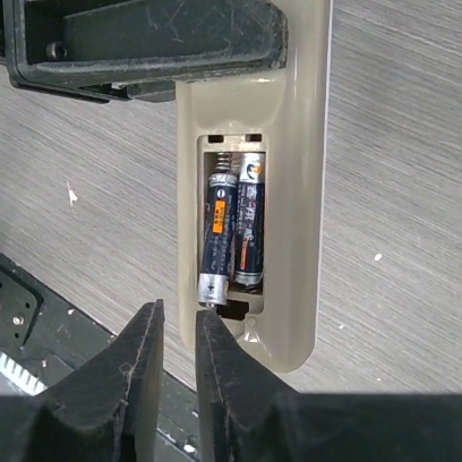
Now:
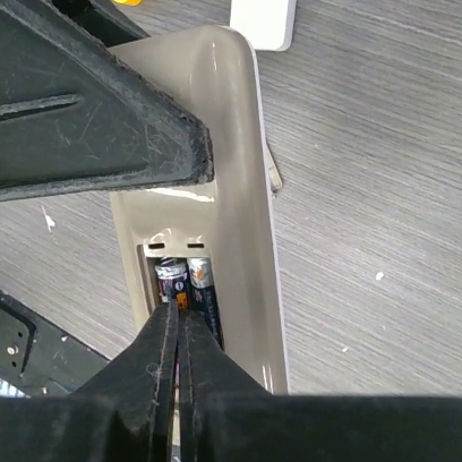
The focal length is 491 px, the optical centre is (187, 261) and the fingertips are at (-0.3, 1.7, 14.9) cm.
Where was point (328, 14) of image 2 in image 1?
[350, 22]
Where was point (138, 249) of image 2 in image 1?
[198, 142]
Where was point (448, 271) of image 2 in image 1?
[440, 254]
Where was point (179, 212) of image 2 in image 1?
[243, 104]
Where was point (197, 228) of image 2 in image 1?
[258, 120]
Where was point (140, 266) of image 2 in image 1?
[197, 161]
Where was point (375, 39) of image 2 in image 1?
[388, 46]
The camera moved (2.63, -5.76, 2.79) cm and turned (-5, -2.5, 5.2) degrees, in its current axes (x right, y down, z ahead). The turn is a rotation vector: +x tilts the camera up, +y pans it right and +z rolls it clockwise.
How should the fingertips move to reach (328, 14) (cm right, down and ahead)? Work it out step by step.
Same point in image 1: (350, 22)
Lens distortion: small
Corrected for the turn = (350, 22) rotated by (5, 2.5, -5.2) degrees = (357, -54)
Disparity in y = -54 - 14 = -68 px
Pixels from centre = -54 - 261 = -315 px
Depth = (focal length * move down - pixels from centre * move ahead) / disparity = (491 * (-5.76) - (-315) * 2.79) / (-68) = (-2828.16 - (-878.85)) / (-68) = -1949.31 / (-68) = 28.7 cm
Right of the camera ~ 8.3 cm
Down from the camera ~ -14.6 cm
Offset = (right, down, depth) - fingertips = (8.3, -14.6, 28.7) - (-0.3, 1.7, 14.9) = (8.6, -16.3, 13.8) cm
If I closed now, would that point be between the fingertips? no
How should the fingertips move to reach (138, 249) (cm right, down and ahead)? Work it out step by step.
Same point in image 1: (198, 142)
Lens distortion: small
Corrected for the turn = (198, 142) rotated by (5, 2.5, -5.2) degrees = (207, 94)
Disparity in y = 94 - 249 = -155 px
Pixels from centre = 94 - 261 = -167 px
Depth = (focal length * move down - pixels from centre * move ahead) / disparity = (491 * (-5.76) - (-167) * 2.79) / (-155) = (-2828.16 - (-465.93)) / (-155) = -2362.23 / (-155) = 15.2 cm
Right of the camera = (x - centre x) * depth / focal length = (138 - 187) * 15.2 / 491 = -1.5 cm
Down from the camera = (y - centre y) * depth / focal length = (249 - 261) * 15.2 / 491 = -0.4 cm
Offset = (right, down, depth) - fingertips = (-1.5, -0.4, 15.2) - (-0.3, 1.7, 14.9) = (-1.2, -2.1, 0.3) cm
If I closed now, would that point be between the fingertips? no
